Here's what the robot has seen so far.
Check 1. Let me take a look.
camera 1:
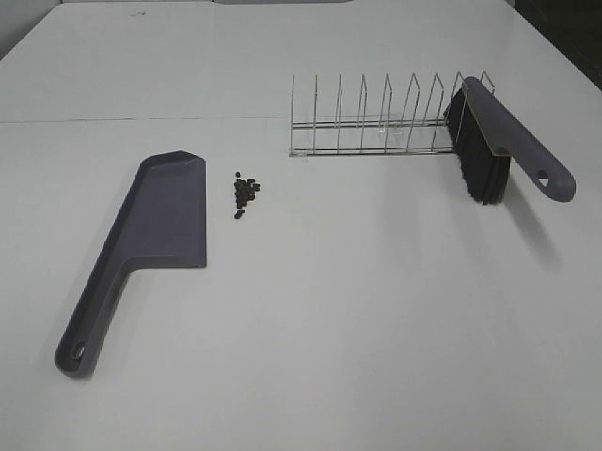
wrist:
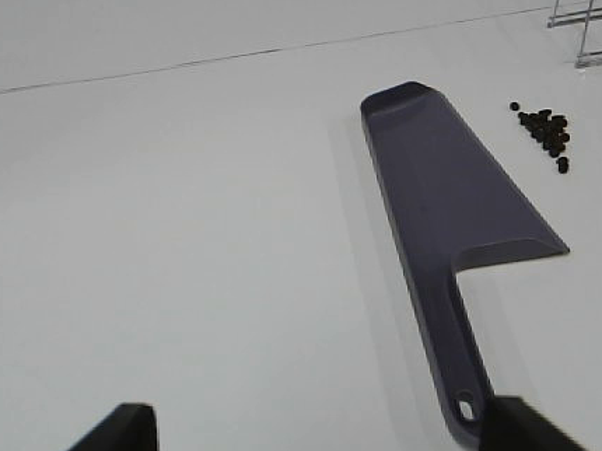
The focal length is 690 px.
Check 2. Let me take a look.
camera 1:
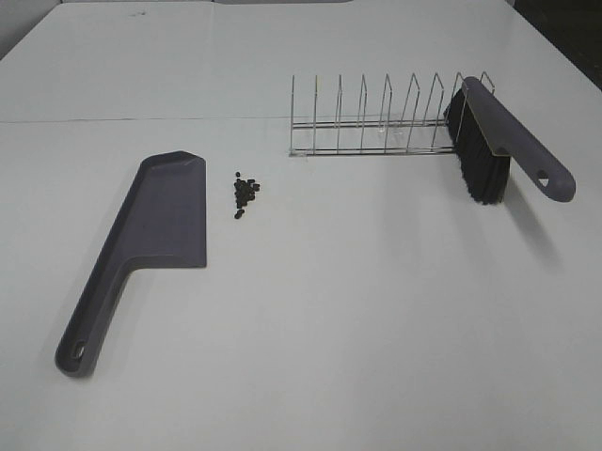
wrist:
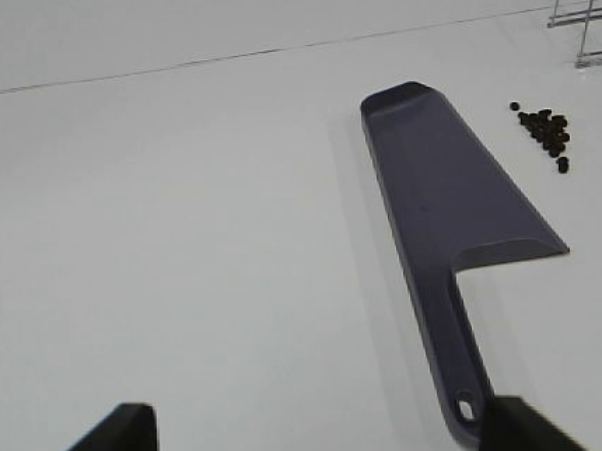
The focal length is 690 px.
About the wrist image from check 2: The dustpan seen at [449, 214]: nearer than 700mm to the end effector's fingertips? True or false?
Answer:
true
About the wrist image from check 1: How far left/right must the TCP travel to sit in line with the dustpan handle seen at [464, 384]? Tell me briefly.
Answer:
It's 90mm right.
